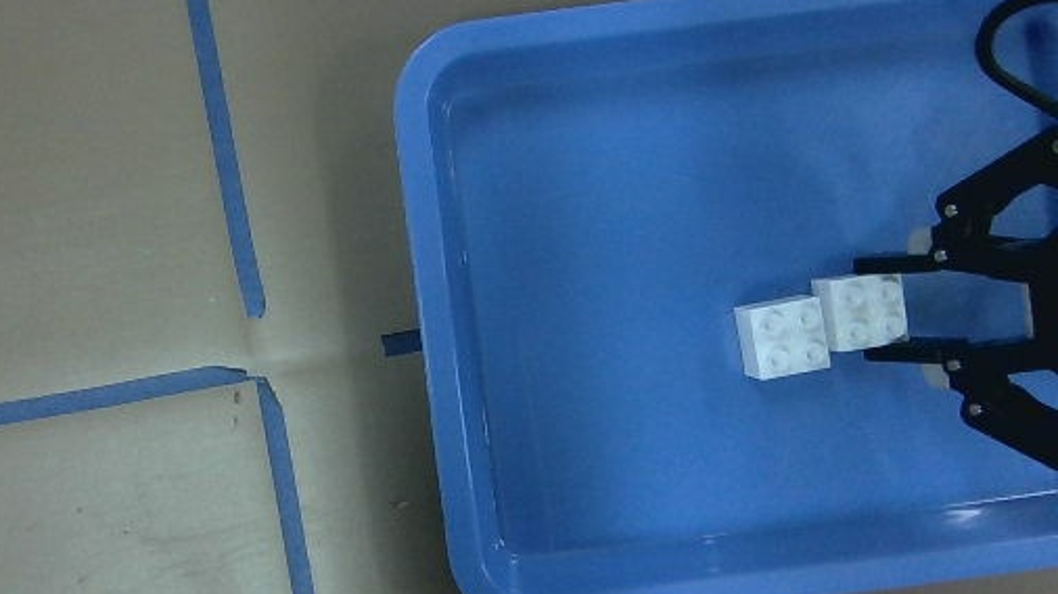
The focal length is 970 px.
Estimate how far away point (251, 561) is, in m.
0.453
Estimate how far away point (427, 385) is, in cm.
41.8
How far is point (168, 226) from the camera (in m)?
0.447
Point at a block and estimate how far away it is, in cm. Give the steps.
Pixel: (780, 335)
Endpoints: (742, 345), (824, 330)
Apparent span = √((824 − 742)² + (345 − 330)²) = 83 px
Physical span ≈ 3.6 cm
Depth = focal length × physical span / apparent span = 970 × 3.6 / 83 = 42.1 cm
